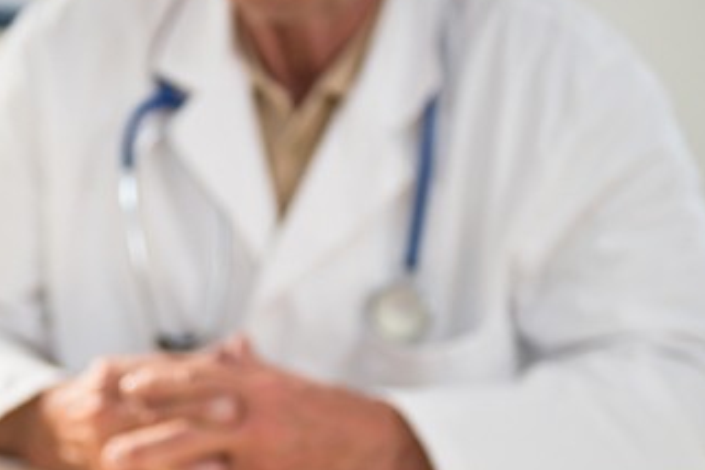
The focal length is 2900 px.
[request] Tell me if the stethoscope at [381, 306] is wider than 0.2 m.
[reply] yes
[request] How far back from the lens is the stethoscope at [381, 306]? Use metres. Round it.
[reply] 2.2 m
